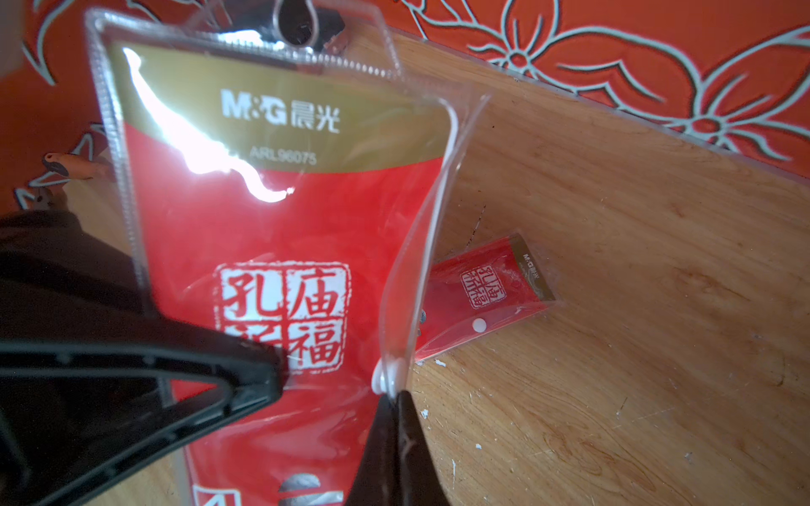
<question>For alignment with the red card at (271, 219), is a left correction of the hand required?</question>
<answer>yes</answer>
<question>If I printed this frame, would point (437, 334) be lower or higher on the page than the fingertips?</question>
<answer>Point (437, 334) is higher in the frame.</answer>
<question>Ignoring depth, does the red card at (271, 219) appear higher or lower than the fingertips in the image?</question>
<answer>In the image, the red card at (271, 219) appears higher than the fingertips.</answer>
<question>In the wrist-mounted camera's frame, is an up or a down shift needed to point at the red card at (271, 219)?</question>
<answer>Up.</answer>
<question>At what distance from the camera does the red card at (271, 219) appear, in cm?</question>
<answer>Estimated at 7.7 cm.</answer>
